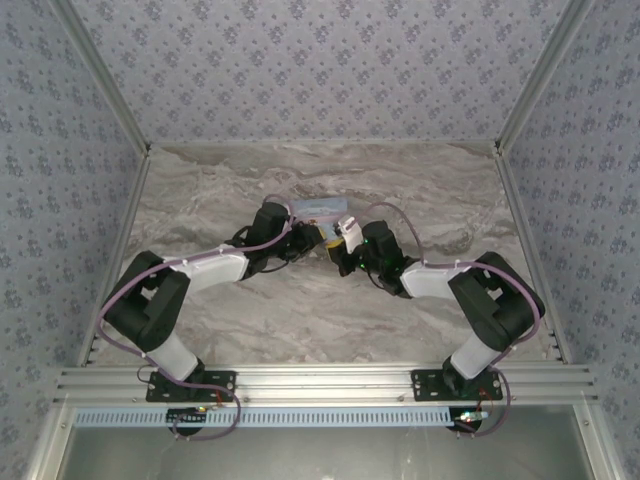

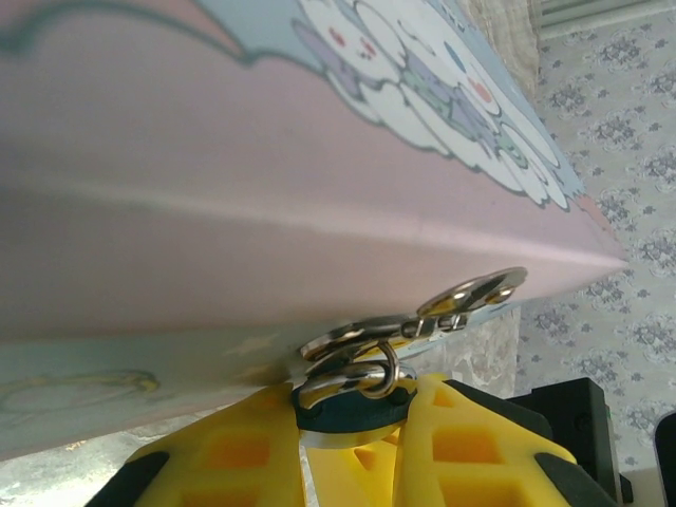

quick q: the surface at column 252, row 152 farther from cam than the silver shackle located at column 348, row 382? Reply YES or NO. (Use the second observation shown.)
NO
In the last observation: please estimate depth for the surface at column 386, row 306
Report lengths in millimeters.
Approx. 68 millimetres
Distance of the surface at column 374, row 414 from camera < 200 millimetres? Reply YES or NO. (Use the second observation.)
YES
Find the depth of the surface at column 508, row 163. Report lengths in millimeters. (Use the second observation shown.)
Approx. 81 millimetres
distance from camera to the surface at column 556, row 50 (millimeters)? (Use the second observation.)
Approx. 651 millimetres
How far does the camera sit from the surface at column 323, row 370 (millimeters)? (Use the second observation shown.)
Approx. 80 millimetres
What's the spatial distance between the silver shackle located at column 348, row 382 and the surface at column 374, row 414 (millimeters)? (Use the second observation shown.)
Approx. 11 millimetres
